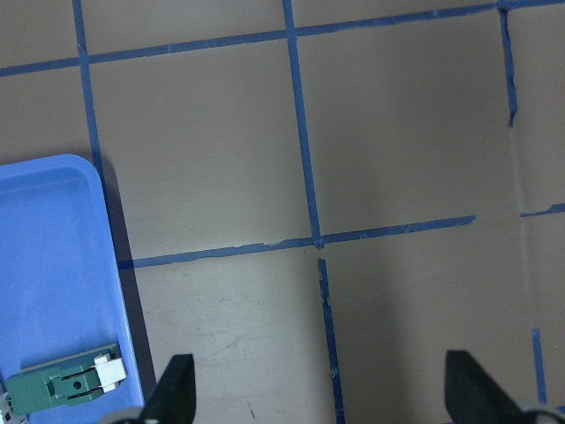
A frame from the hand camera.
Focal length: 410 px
If I'm looking through this camera, how far away is the spot at (18, 221)? (Unit: metres) Tell me briefly.

In this image, the depth of the spot at (18, 221) is roughly 0.470 m.

Estimate depth: the spot at (327, 295). (Unit: metres) Tell me briefly.

Measured from the camera, the spot at (327, 295) is 0.478 m away.

The spot at (481, 230) — depth? (Unit: metres) Tell me briefly.

The distance between the lens and the spot at (481, 230) is 0.476 m.

Say the depth of the spot at (257, 408). (Unit: metres) Tell me briefly.

The range from the camera to the spot at (257, 408) is 0.483 m.

Give me the depth of the spot at (508, 212). (Unit: metres) Tell me briefly.

The spot at (508, 212) has a depth from the camera of 0.475 m.

Report the depth value at the spot at (418, 270). (Unit: metres) Tell me briefly.

The spot at (418, 270) is at a depth of 0.477 m.

Compute the depth of the spot at (342, 120) in camera coordinates. (Unit: metres) Tell me briefly.

The spot at (342, 120) is at a depth of 0.470 m.

